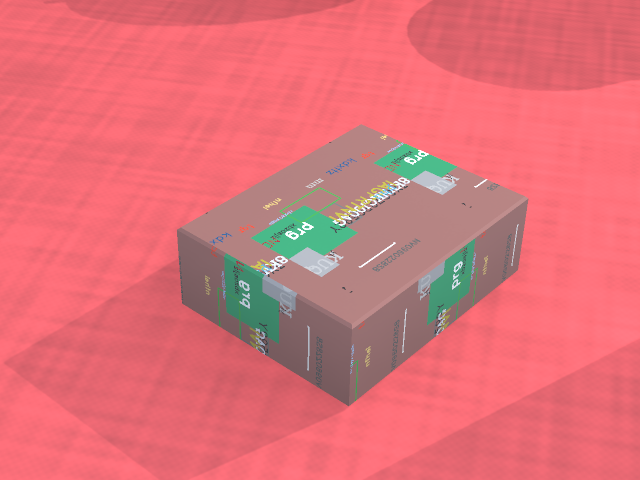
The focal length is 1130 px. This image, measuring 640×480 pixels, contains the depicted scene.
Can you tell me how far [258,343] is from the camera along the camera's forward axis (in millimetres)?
309

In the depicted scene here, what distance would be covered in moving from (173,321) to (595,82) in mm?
213

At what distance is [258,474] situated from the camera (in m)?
0.275

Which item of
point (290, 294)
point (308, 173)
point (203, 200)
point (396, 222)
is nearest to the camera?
point (290, 294)

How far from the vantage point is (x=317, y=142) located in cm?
40.4

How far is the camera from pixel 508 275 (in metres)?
0.339

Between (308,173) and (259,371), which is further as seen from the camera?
(308,173)

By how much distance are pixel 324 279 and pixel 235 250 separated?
0.027m

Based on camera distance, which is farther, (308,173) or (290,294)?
(308,173)

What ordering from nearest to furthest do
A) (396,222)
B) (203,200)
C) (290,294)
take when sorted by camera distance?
(290,294) < (396,222) < (203,200)

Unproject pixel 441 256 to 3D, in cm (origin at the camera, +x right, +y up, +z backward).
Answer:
(3.3, -0.4, -30.2)

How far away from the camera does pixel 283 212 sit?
1.043 feet

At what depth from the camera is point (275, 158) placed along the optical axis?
395 mm

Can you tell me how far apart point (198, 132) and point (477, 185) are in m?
0.121

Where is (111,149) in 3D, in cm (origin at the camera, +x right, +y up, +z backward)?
(-7.4, 3.2, -39.8)

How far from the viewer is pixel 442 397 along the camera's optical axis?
0.298 meters

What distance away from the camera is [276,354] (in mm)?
305

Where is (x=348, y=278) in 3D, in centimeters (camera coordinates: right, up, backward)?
(0.7, -1.0, -29.4)

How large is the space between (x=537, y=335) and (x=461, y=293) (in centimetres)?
2.5

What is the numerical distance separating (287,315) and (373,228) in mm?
37

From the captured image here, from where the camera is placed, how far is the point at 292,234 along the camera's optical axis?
309 mm

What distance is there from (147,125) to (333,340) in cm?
15.8
